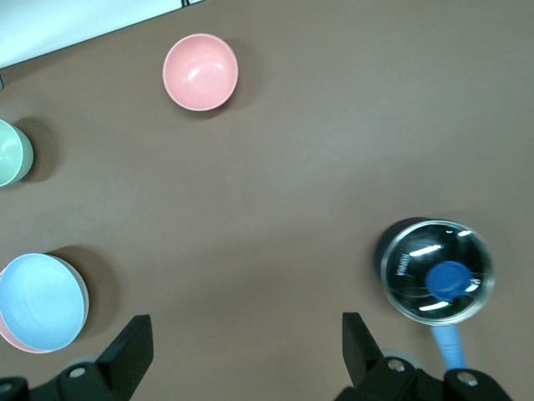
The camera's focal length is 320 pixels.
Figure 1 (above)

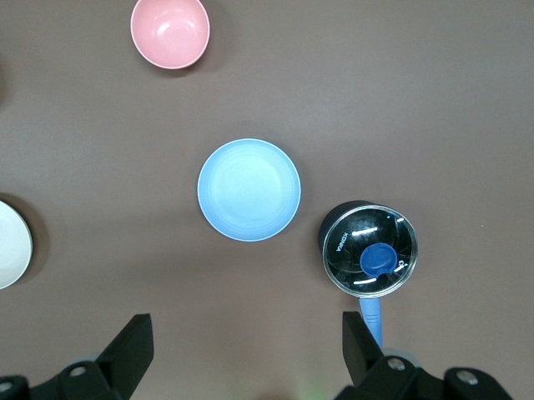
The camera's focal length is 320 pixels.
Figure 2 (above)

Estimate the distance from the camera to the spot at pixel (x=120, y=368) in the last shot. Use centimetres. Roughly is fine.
about 12 cm

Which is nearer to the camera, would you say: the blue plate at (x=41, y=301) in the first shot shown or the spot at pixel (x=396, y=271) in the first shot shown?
the spot at pixel (x=396, y=271) in the first shot shown

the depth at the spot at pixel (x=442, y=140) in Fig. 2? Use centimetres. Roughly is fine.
about 63 cm

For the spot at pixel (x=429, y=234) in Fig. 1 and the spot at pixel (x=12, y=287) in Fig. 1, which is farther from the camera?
the spot at pixel (x=12, y=287) in Fig. 1

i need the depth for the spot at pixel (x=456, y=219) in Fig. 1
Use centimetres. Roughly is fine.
about 59 cm

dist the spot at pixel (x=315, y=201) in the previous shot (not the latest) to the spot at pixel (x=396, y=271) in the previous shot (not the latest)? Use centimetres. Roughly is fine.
about 19 cm

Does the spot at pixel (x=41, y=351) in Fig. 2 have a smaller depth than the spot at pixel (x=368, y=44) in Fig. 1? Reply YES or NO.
NO

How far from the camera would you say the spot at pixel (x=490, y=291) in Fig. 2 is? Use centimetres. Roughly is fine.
about 67 cm

